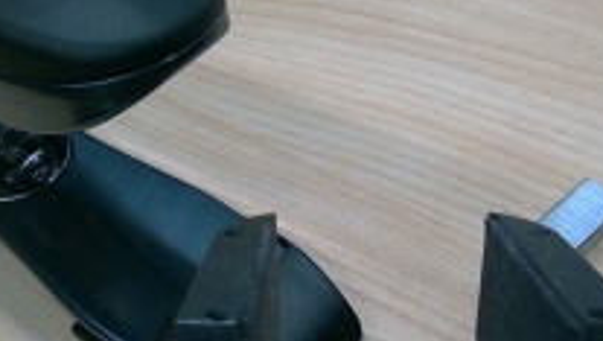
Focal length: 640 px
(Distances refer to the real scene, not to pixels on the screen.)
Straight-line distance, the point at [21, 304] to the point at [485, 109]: 15.2 cm.
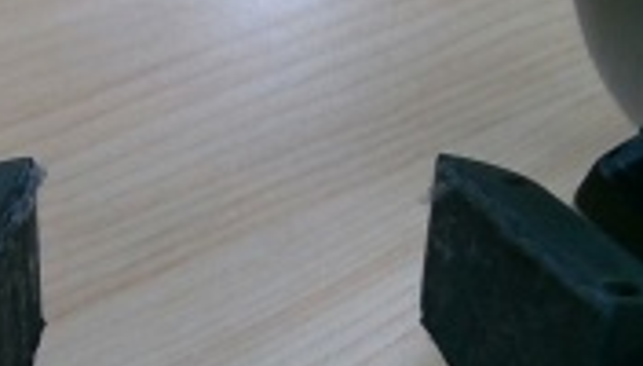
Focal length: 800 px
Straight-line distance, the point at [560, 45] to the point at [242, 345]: 16.4 cm.
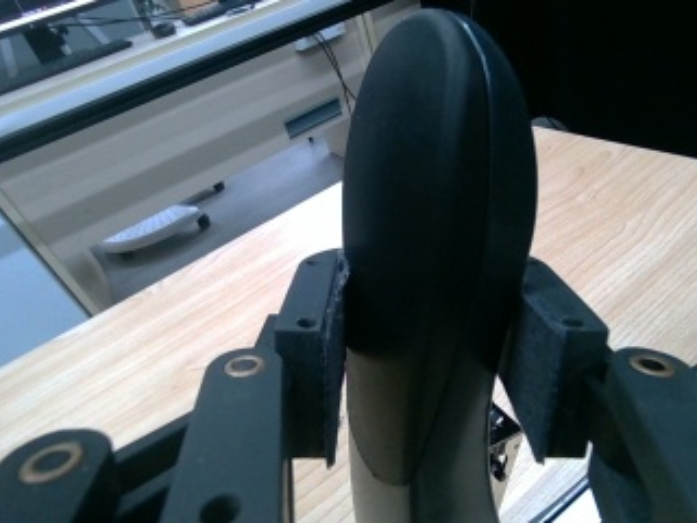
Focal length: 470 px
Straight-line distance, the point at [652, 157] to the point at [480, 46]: 49.3 cm.
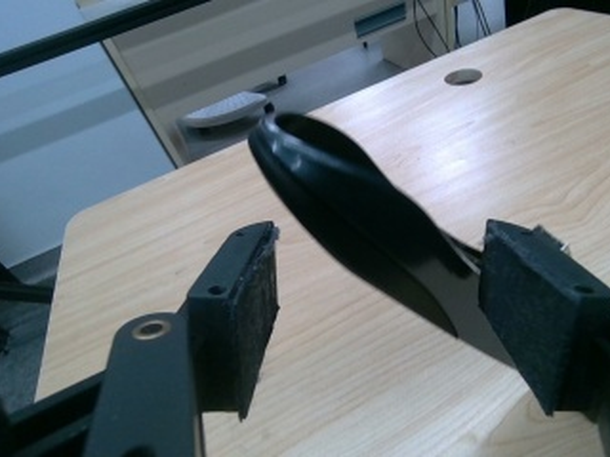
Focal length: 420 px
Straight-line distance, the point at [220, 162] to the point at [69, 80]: 96.4 cm.
